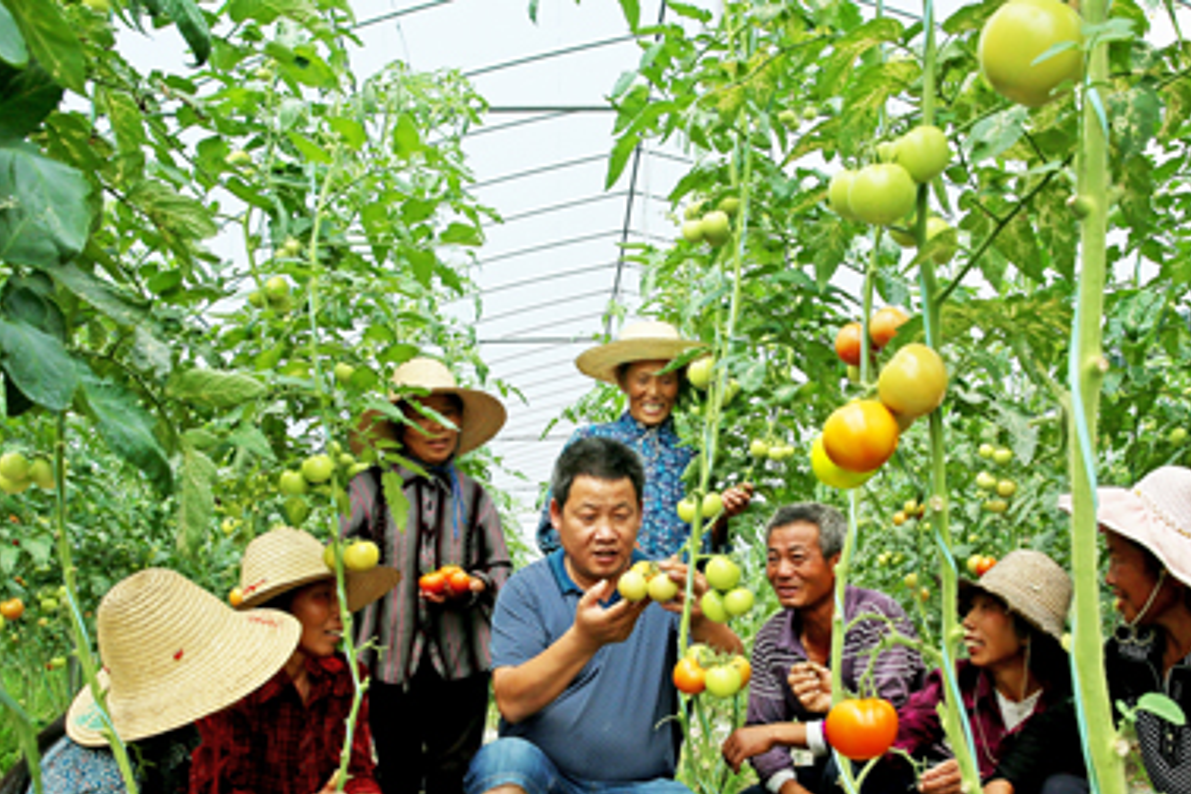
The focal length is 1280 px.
> What's the end-to-end length of the wide-brim straw hat at x=174, y=656?
In the real world, the longest dimension of the wide-brim straw hat at x=174, y=656 is about 0.35m.
> Let me check the distance from the man holding tomato at x=587, y=729 to the wide-brim straw hat at x=174, y=656.
The distance separating the man holding tomato at x=587, y=729 and the wide-brim straw hat at x=174, y=656 is roughly 0.79m.
> How far away from the viewer does the wide-brim straw hat at x=174, y=656 sit?
In camera coordinates, the wide-brim straw hat at x=174, y=656 has a depth of 1.93m.
> Please tell me the depth of the man holding tomato at x=587, y=729 as seen from the camera.
In this image, the depth of the man holding tomato at x=587, y=729 is roughly 2.42m.
